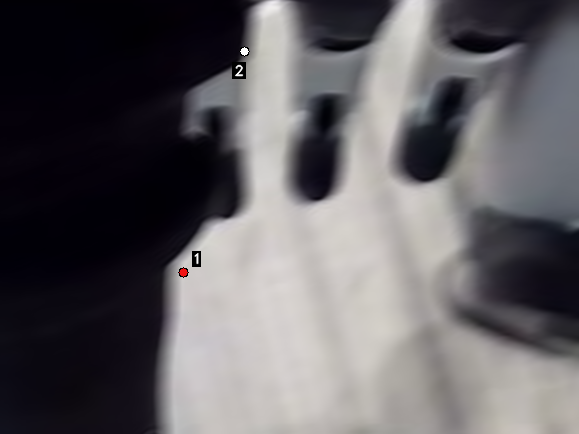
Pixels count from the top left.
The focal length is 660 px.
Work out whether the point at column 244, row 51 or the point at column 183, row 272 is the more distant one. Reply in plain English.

Probably the point at column 183, row 272.

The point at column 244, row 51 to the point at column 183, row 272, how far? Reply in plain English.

My estimate is 55.0 cm.

